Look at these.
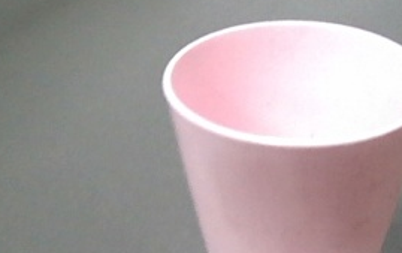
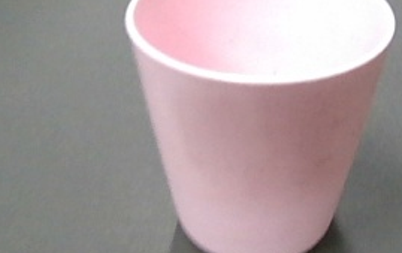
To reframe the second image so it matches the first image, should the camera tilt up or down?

Up

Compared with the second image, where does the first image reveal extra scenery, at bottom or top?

Top

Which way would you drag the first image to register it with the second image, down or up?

Up

